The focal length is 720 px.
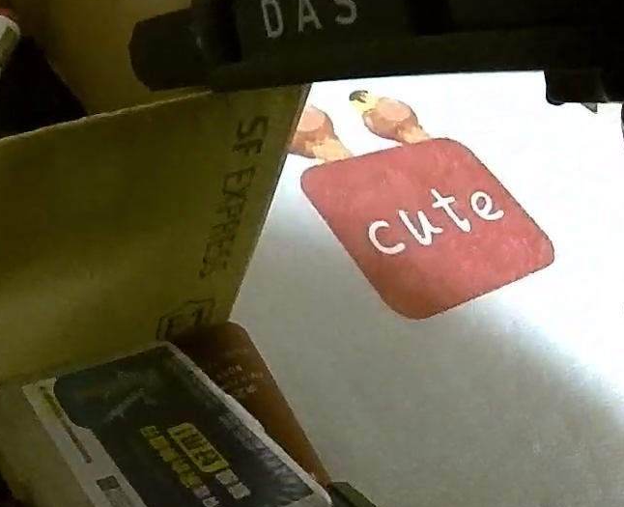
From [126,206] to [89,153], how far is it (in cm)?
1.9

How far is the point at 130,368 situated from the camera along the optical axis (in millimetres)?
166

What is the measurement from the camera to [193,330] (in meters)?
0.19

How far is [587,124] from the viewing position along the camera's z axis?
0.37m

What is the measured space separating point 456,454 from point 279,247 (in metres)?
0.09

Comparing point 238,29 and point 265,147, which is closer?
point 238,29

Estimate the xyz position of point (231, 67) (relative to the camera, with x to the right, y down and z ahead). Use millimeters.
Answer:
(-11, -28, 108)

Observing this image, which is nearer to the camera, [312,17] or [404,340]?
[312,17]

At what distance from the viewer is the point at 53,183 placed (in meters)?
0.12

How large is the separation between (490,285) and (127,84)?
149mm

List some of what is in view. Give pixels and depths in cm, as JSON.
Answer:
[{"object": "case", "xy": [163, 460], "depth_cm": 14.0}]

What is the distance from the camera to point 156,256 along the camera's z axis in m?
0.16

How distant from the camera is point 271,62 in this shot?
100 millimetres

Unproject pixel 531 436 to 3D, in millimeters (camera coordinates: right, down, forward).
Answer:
(75, 58, 229)

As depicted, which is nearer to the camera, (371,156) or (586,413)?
(586,413)

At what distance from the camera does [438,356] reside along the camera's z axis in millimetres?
239

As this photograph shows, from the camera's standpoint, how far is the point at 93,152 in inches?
4.88

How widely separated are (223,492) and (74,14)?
16.4cm
